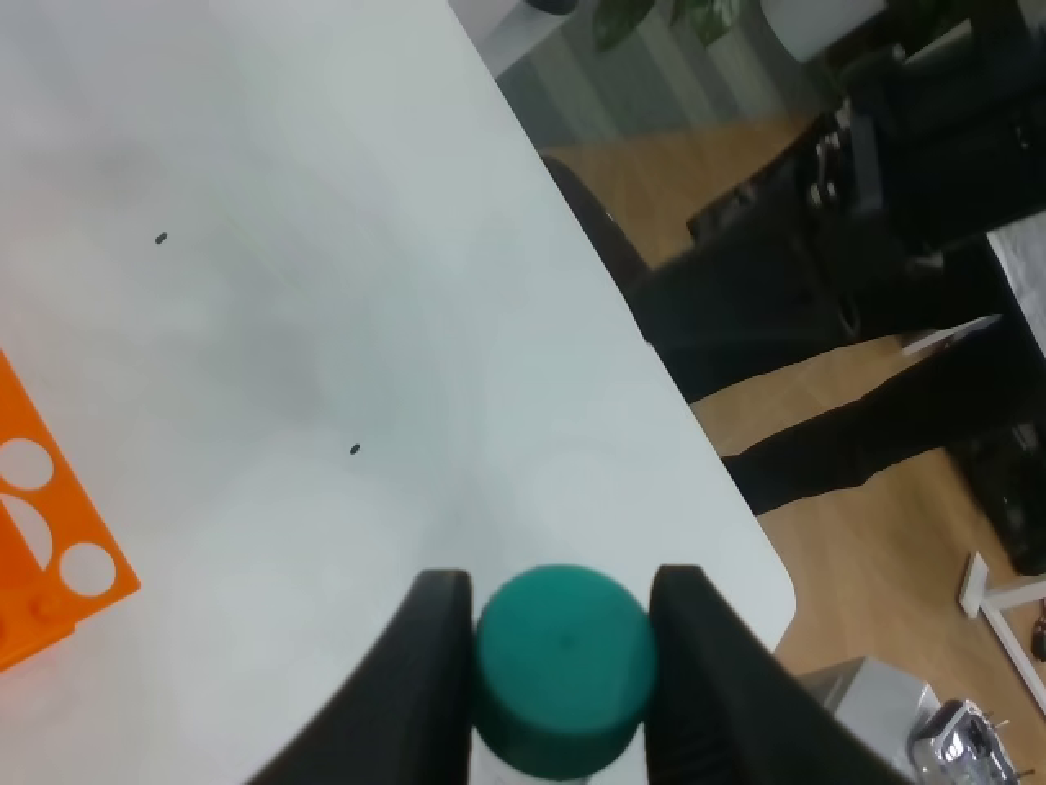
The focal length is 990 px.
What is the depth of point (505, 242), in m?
0.631
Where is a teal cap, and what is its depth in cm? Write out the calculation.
Position in the image: (564, 668)
Edge pixels: (474, 668), (656, 680)
Size in the image = √((656 - 474)² + (680 - 668)²) = 182 px
True size ≈ 1.9 cm
Distance from the camera = focal length · true size / size in the image = 990 · 1.9 / 182 = 10.3 cm
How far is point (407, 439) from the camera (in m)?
0.488
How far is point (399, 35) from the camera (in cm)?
65.1
